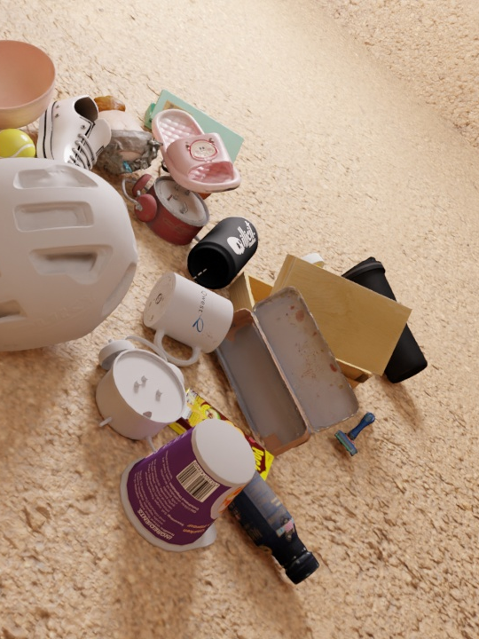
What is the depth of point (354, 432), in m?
1.260
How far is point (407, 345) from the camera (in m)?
1.417
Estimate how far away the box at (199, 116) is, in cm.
152.9
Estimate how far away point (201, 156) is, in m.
1.307
